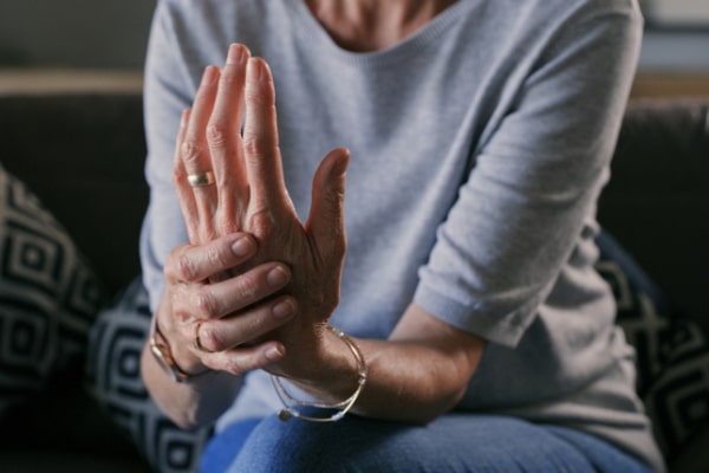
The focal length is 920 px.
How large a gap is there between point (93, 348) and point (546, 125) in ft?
2.90

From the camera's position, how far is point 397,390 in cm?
89

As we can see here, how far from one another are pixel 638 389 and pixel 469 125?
57 cm

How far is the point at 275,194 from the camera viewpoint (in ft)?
2.44

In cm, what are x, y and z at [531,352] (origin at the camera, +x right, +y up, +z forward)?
(20, -13, 106)

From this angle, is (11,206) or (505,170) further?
(11,206)

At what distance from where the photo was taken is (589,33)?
3.14 feet

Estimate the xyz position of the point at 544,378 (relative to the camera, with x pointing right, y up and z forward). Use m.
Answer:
(0.22, -0.16, 1.06)

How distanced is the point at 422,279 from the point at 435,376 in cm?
11

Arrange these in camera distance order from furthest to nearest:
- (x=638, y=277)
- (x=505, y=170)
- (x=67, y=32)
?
1. (x=67, y=32)
2. (x=638, y=277)
3. (x=505, y=170)

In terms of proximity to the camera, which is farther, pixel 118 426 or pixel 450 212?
pixel 118 426

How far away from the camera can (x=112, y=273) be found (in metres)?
1.62

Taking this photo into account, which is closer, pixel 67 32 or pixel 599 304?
pixel 599 304

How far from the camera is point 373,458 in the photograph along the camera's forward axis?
851 mm

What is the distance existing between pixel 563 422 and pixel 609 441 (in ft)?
0.19

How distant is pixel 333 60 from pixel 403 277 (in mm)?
256

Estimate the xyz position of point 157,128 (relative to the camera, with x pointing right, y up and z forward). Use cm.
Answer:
(-23, 12, 106)

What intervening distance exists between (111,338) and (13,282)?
18 centimetres

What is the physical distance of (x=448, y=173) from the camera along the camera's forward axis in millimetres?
1005

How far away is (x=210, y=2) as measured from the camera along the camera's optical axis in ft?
3.47

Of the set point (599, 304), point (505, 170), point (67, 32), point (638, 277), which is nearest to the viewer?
point (505, 170)

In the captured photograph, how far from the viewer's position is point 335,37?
3.49 ft

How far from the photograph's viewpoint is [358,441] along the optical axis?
0.87 m
